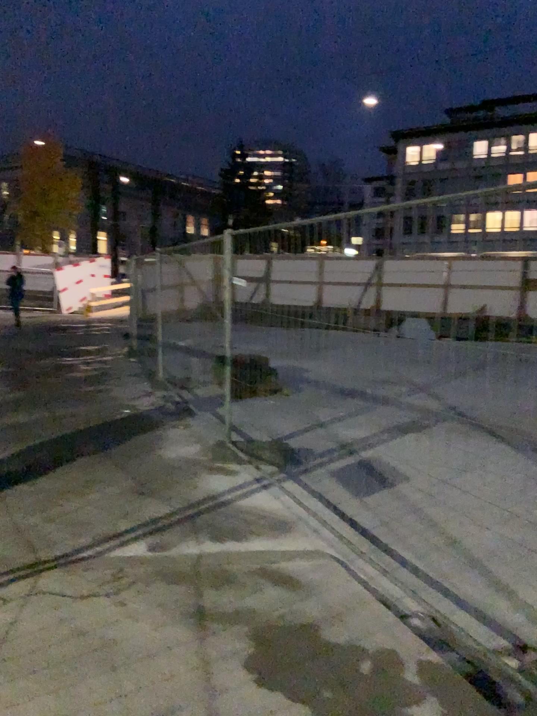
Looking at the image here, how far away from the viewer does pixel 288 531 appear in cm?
370

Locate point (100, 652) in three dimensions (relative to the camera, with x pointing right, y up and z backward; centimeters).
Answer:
(-68, -122, -241)

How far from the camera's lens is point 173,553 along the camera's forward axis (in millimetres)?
3371

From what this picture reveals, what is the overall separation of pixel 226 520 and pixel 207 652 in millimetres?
1458

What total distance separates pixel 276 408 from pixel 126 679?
2.18 meters

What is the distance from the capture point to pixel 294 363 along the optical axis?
3.92m

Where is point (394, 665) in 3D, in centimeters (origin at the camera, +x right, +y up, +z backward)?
(51, -126, -237)

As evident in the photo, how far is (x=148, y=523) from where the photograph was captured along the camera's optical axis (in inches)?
151

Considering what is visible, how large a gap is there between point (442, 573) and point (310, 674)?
1180 mm

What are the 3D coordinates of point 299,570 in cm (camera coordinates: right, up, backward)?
(17, -118, -319)

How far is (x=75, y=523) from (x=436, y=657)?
7.73ft

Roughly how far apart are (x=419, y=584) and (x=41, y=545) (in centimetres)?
214

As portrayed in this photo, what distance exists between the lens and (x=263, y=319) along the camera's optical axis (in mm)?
4426

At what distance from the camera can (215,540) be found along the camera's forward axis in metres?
3.57

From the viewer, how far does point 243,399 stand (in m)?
4.75

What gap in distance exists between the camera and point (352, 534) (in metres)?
3.67

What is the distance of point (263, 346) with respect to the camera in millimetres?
4379
